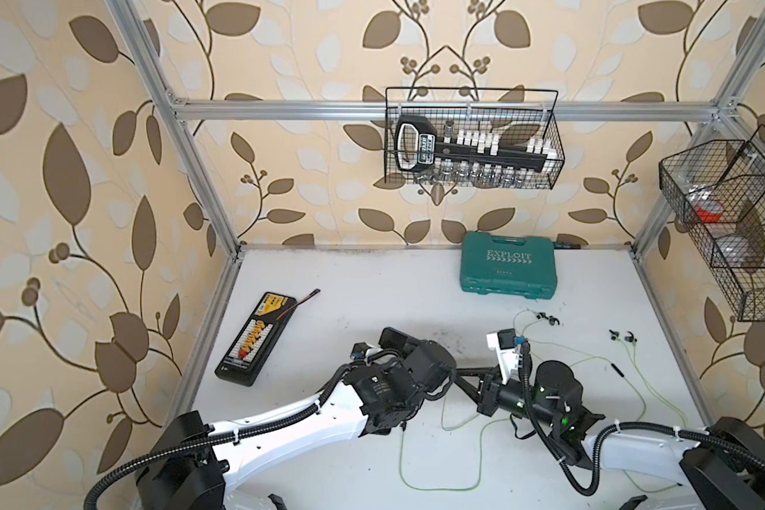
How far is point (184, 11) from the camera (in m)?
0.815
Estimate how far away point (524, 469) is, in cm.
84.5
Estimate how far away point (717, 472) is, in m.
0.451
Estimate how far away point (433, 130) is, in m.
0.844
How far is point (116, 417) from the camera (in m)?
0.800
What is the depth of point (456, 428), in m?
0.899
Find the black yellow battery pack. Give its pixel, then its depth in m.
(245, 359), 0.959 m
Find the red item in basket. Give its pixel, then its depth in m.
(710, 211), 0.822 m
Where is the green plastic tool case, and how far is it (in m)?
(527, 267), 1.127 m
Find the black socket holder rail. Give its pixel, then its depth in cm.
(461, 154), 85.2 cm
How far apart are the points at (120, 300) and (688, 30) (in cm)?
121.3
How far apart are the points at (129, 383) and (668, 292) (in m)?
1.317
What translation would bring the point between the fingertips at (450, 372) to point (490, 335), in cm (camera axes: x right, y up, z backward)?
6.6, 7.6, 5.7
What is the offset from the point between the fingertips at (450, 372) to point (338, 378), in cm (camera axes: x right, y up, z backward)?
-16.8, 4.3, 25.8
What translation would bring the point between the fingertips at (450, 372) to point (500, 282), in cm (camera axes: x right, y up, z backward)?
15.7, 17.5, -28.8
